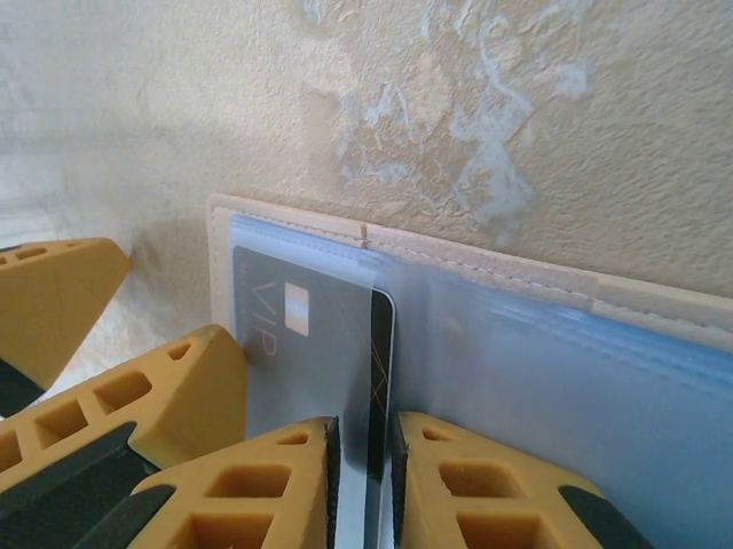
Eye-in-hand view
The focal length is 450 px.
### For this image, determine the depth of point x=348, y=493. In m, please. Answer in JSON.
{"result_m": 0.112}

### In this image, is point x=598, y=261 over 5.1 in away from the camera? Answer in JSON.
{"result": false}

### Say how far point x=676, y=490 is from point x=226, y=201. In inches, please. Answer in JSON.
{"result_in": 4.5}

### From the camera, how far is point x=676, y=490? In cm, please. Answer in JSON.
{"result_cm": 6.3}

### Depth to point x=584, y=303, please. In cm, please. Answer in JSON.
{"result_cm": 6.6}

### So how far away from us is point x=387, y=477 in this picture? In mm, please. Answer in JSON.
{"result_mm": 101}

